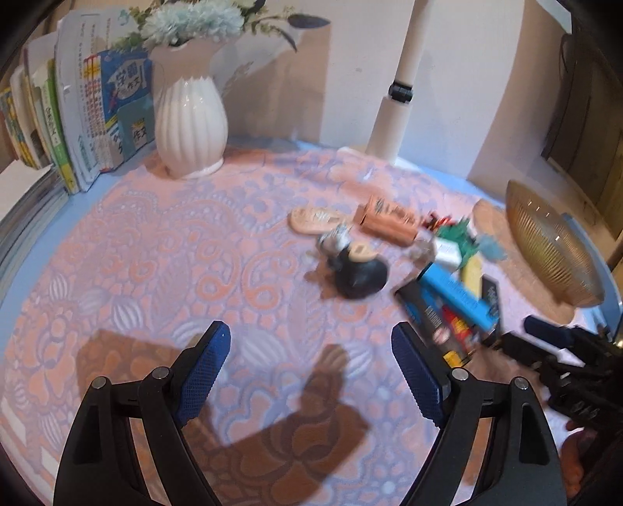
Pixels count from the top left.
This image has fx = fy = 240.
Say the depth of the surface at [359, 241]. Report lengths in mm. Number only.
Answer:
216
Measure how far the surface at [483, 224] and the surface at [482, 169] are from each other. Report lengths in mm. Number only.
Answer:
230
Is the surface at [482, 169] in excess of 300 millimetres from the lens? Reply YES or NO.
Answer:
YES
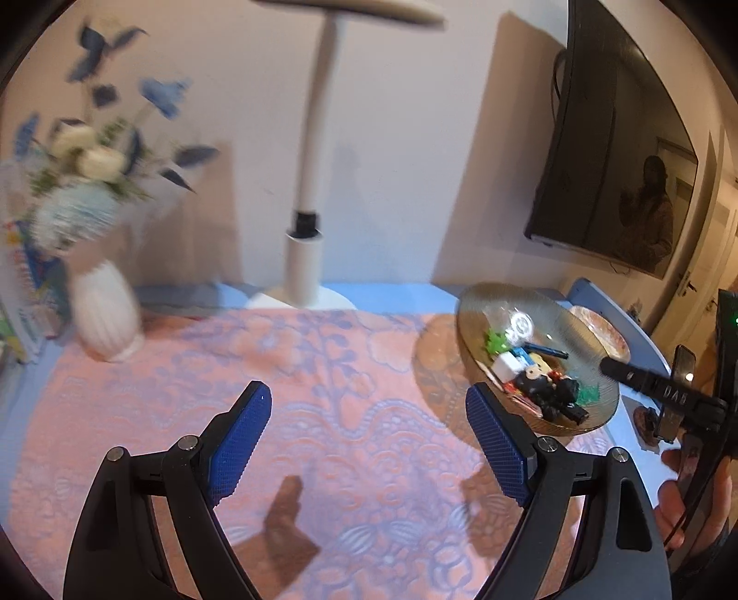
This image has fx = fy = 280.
Say the depth of the surface at [224, 529]. Report lengths in mm. Number only.
Answer:
154
Measure how far the surface at [450, 429] and the surface at [288, 372] are from each other. Report lengths in mm. Number only.
Answer:
186
Is the surface at [370, 78] in excess of 100 millimetres from the lens? Reply YES or NO.
Answer:
YES
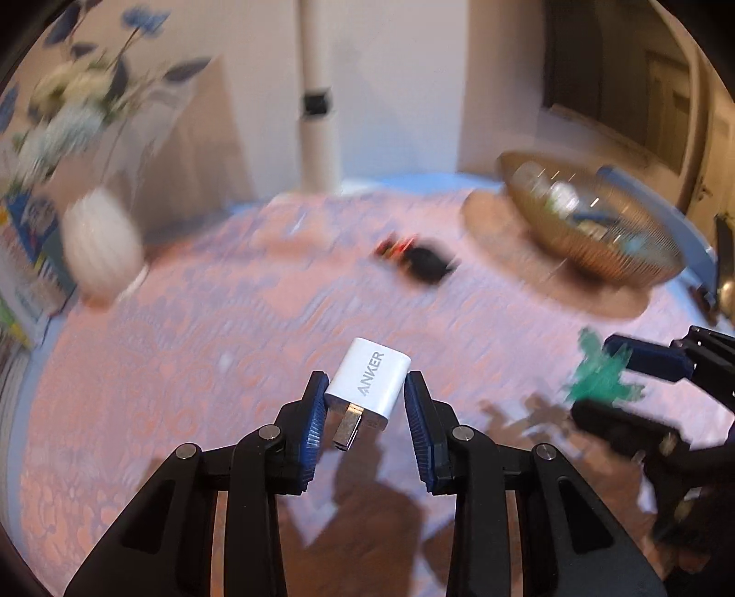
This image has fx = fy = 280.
Say the depth of the surface at [212, 219]. Report lengths in mm. Number only.
Answer:
351
Measure how far the surface at [235, 273] and the surface at [344, 530] are from each other. Report lengths in mm. Number only.
Answer:
221
Is the surface at [400, 476] in excess of 200 millimetres from the lens? Reply YES or NO.
Answer:
NO
